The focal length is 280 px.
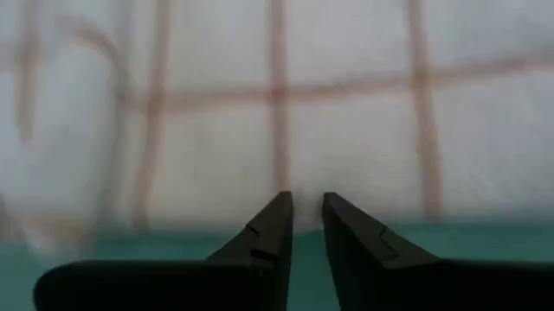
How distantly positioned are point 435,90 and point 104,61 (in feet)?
0.501

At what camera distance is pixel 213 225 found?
0.120 m

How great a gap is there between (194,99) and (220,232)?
0.061 meters

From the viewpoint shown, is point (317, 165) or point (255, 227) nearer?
point (255, 227)

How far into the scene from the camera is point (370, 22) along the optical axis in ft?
0.402

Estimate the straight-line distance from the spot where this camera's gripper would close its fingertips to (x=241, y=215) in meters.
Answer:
0.029

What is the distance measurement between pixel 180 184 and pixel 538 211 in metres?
0.142

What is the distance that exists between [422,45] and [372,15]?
25 mm

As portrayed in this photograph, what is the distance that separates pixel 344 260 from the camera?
0.251 feet

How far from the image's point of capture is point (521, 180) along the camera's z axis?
0.107 m

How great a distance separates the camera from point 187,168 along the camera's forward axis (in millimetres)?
125

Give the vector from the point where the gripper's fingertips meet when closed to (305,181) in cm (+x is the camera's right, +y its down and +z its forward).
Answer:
(0.0, -0.8, 0.8)

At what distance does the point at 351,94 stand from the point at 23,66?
16.1cm

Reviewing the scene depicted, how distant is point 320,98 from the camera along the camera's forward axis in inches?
4.77

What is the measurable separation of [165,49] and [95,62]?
3.6 cm

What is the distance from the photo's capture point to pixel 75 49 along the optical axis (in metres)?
0.138

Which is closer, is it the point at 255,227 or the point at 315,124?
the point at 255,227

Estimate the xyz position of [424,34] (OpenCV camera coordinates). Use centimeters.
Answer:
(6.2, -5.2, 11.9)

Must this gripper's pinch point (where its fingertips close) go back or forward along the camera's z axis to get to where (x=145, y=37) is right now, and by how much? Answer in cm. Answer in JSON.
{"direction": "forward", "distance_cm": 2.7}

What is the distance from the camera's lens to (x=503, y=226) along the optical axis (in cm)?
10.6

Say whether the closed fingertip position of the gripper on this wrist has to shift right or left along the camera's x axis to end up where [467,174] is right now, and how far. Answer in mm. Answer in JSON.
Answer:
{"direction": "right", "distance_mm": 63}

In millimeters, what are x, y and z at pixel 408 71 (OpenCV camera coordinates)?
(54, -36, 118)

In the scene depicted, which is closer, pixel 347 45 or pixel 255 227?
pixel 255 227

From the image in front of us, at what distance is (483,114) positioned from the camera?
4.41 inches

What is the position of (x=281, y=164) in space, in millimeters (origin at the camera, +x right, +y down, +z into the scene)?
(1, 3, 120)
